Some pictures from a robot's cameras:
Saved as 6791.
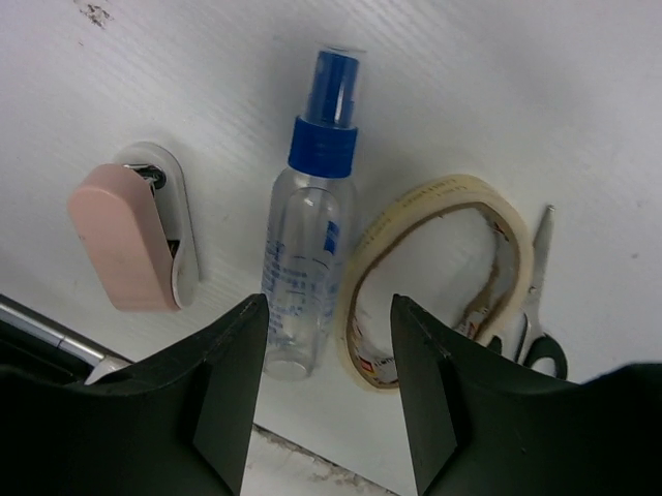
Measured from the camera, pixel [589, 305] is 190 millimeters away.
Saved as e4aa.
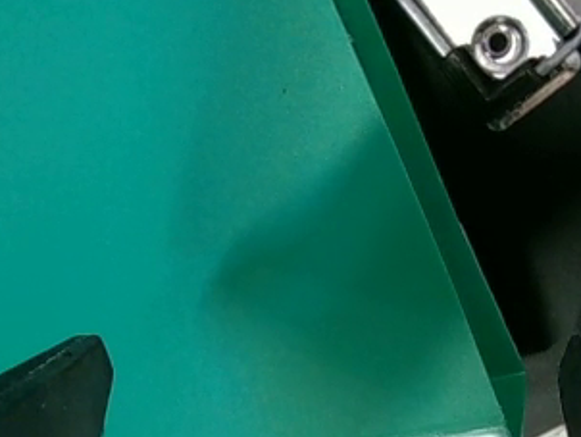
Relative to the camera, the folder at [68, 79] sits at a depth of 193 millimeters.
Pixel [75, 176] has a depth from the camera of 202 millimeters.
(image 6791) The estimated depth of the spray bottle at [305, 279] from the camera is 156 millimeters.
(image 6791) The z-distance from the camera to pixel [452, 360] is 84 millimeters.
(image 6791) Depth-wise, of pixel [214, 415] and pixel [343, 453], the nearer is pixel [214, 415].
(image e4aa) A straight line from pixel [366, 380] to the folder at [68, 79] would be 104 millimeters long.
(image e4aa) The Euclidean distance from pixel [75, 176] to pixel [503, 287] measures 113 millimeters.
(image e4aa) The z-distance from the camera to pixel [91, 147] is 196 millimeters.
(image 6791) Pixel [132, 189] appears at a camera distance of 131 millimeters.
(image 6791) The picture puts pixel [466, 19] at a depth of 137 millimeters.
